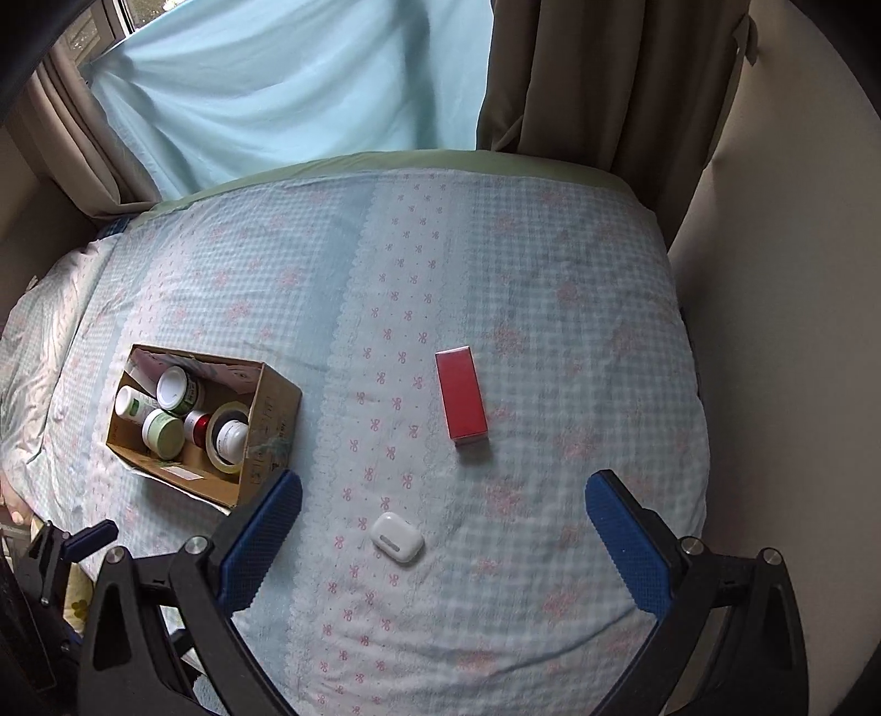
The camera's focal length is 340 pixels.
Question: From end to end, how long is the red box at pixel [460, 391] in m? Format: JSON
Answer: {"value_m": 0.105}

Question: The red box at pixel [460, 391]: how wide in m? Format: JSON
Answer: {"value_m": 0.040}

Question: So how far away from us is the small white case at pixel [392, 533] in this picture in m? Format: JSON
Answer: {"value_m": 0.339}

